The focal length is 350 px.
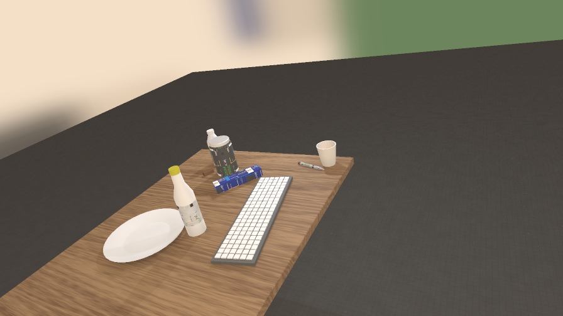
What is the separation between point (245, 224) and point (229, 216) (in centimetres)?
10.4

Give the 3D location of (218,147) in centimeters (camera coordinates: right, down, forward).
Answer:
(-24.3, -4.0, 133.1)

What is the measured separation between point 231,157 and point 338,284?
779mm

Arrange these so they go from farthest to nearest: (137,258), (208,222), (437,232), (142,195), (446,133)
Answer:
(446,133) → (437,232) → (142,195) → (208,222) → (137,258)

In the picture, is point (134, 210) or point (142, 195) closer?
point (134, 210)

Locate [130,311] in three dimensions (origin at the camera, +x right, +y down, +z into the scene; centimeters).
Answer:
(-37.4, 38.1, 85.6)

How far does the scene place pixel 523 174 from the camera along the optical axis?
2.047m

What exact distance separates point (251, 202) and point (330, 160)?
34.1 cm

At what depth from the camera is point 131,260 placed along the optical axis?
100.3cm

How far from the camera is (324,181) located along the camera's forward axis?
47.96 inches

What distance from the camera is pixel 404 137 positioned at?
275.6 centimetres

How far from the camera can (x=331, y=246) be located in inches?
71.93

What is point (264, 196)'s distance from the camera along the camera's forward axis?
1.176 meters

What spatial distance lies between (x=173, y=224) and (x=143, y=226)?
0.115 metres

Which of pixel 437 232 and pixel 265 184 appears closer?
pixel 265 184

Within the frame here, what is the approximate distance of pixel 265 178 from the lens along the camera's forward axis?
128.5 cm

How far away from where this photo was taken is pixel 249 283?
2.837ft
